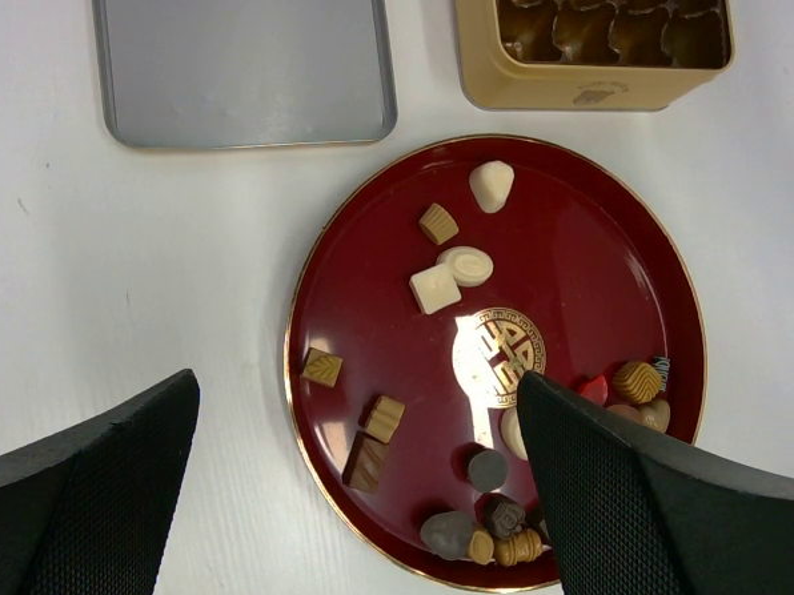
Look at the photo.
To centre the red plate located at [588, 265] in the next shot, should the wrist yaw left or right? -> right
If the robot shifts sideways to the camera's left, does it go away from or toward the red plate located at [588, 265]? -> away from
